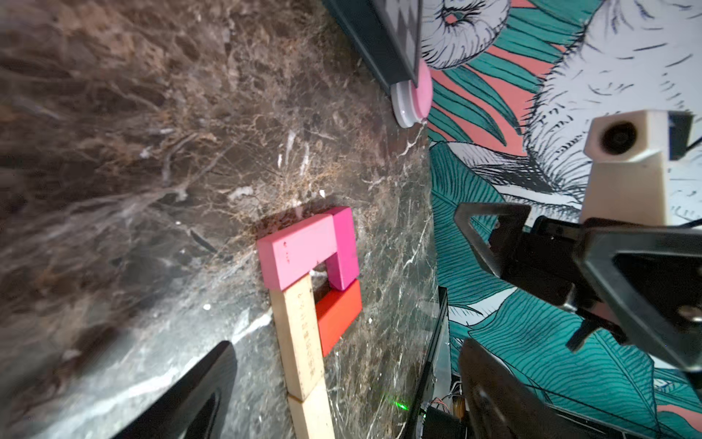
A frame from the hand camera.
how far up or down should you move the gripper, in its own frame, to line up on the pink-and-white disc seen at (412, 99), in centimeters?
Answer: Shift 6.7 cm up.
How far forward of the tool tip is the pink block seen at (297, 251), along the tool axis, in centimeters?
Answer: That'd be 6.6 cm.
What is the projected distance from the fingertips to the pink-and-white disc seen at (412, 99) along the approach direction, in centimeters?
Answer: It's 28.1 cm.
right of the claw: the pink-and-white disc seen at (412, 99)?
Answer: Yes
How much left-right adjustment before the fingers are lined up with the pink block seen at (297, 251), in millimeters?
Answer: I'd say 30 mm left.
